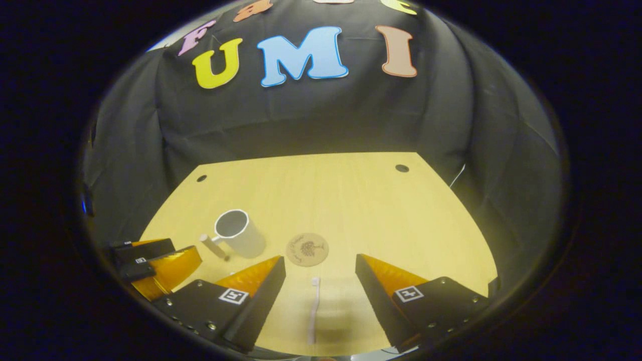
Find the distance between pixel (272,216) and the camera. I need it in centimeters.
41.4 cm
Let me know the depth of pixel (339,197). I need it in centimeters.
45.3 cm
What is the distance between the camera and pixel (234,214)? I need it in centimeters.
28.9 cm
